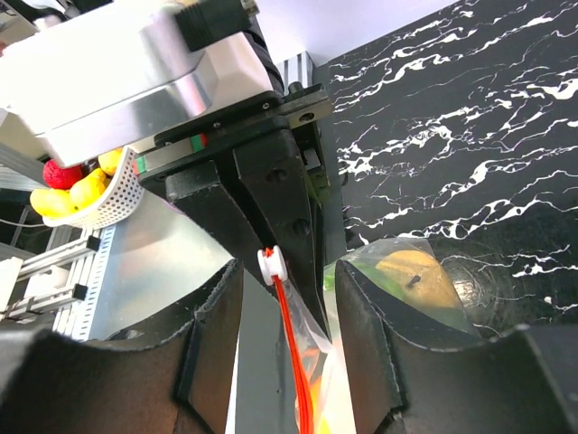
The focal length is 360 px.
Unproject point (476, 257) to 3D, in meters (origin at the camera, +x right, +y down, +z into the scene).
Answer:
(0.199, 0.039, 0.381)

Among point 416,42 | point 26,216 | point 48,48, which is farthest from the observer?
point 26,216

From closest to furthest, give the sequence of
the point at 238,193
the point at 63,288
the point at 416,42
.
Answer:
the point at 238,193
the point at 416,42
the point at 63,288

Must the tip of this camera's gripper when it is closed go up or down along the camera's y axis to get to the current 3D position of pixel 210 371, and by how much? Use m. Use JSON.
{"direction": "down", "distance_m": 0.020}

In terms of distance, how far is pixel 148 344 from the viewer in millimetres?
64

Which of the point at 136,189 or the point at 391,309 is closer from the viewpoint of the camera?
the point at 391,309

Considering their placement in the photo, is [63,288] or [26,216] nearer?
[63,288]

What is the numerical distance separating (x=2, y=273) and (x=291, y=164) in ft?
3.240

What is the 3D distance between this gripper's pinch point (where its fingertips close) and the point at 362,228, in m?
0.328

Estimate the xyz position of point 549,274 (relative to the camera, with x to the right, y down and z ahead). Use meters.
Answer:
(0.251, 0.052, 0.341)

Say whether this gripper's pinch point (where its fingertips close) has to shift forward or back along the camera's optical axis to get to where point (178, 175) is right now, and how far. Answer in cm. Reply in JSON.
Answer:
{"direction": "back", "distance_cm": 1.9}

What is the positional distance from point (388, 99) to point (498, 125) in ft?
0.539

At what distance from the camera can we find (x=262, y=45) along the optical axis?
18.3cm

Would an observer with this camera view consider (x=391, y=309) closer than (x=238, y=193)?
Yes

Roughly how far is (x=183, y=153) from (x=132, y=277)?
594 mm

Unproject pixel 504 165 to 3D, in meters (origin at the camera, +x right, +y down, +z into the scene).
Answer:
(0.247, -0.065, 0.408)

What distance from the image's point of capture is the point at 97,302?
26.37 inches

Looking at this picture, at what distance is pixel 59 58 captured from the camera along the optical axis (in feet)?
0.236

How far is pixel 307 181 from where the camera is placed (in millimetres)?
163

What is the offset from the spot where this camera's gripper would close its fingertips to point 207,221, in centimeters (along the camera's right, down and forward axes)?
(-3.2, -1.9, -0.8)

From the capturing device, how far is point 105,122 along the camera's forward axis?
3.13 inches

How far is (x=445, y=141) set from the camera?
458 millimetres

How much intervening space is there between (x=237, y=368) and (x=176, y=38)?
0.451 metres

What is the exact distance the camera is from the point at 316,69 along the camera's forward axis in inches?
25.87

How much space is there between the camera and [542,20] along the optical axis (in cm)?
46.5

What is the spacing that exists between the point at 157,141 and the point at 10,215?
2.737 metres

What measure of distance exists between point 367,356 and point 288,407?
36.8cm
